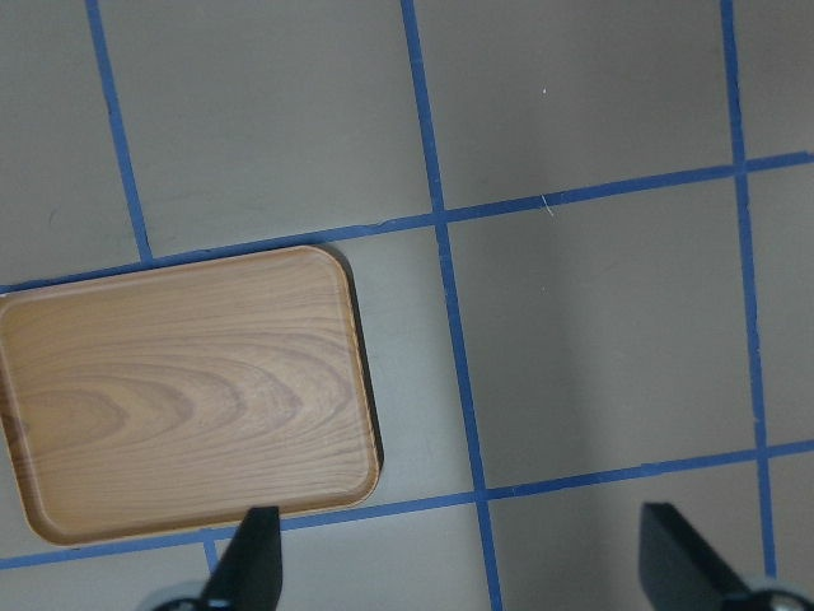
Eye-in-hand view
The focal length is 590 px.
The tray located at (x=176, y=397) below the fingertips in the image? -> no
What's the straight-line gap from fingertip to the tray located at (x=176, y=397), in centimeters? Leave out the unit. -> 39.6
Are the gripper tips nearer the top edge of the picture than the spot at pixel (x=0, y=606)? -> yes
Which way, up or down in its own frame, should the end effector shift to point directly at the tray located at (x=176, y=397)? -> down
